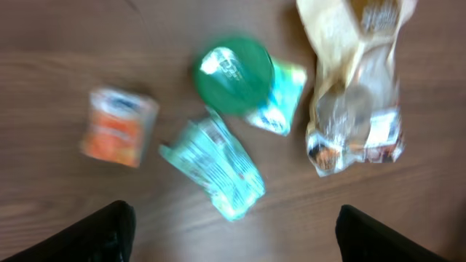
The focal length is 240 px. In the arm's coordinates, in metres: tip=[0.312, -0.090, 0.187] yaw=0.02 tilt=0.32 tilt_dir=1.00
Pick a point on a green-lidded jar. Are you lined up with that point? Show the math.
Green-lidded jar: pixel (234, 68)
Spot straight below the gripper: (205, 131)
Gap right in the image ~ 0.020 m
Gap up in the image ~ 0.065 m
Image right, in the arm's axes = (cos(yaw), sin(yaw)) = (cos(0.02), sin(0.02)) = (1.000, 0.020)
Image up, in the arm's axes = (-sin(yaw), cos(yaw)) = (-0.020, 1.000)
Move = gap right * image right + gap up * image up = 0.020 * (1.000, 0.020) + 0.065 * (-0.020, 1.000) = (0.019, 0.065) m
New position = tip + move = (0.312, -0.090) + (0.019, 0.065) = (0.331, -0.025) m
Length of the move = sqrt(0.019**2 + 0.065**2) = 0.068 m
Lined up (within 0.02 m)? 0.068 >= 0.02, so no
